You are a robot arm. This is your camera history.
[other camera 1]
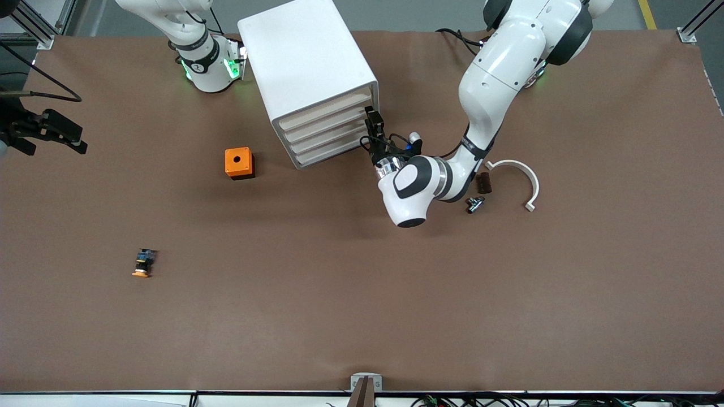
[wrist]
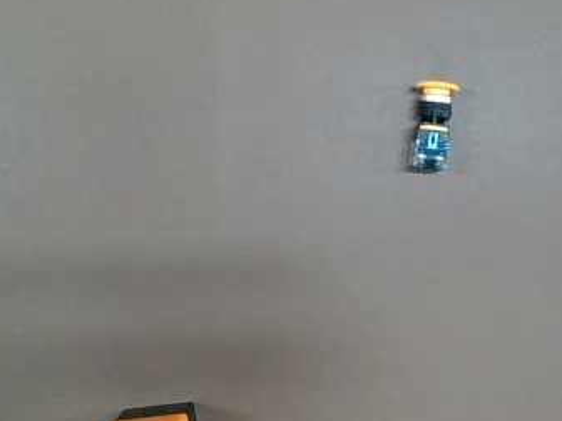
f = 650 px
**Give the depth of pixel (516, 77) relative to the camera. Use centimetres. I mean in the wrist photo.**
58.4 cm

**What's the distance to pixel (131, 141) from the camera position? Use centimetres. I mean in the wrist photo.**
62.0 cm

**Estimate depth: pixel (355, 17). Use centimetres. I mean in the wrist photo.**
59.4 cm

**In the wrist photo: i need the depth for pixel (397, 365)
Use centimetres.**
61.1 cm

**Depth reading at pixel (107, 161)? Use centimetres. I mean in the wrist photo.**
62.3 cm

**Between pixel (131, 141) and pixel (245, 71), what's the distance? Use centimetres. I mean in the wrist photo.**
12.4 cm

